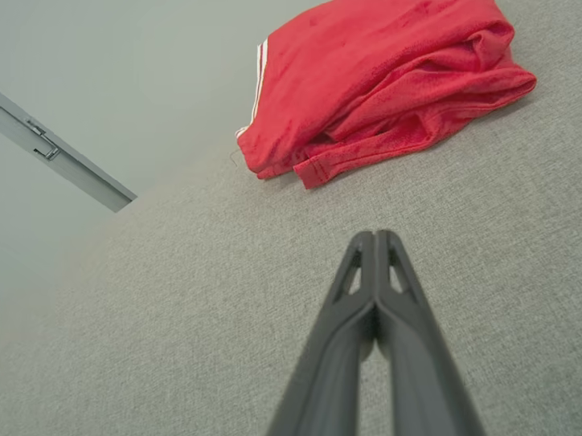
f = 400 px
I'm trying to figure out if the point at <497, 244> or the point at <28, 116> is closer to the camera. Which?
The point at <497, 244>
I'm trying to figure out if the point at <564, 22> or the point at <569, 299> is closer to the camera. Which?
The point at <569, 299>
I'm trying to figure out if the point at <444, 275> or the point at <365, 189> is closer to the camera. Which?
The point at <444, 275>
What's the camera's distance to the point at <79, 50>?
0.731 m
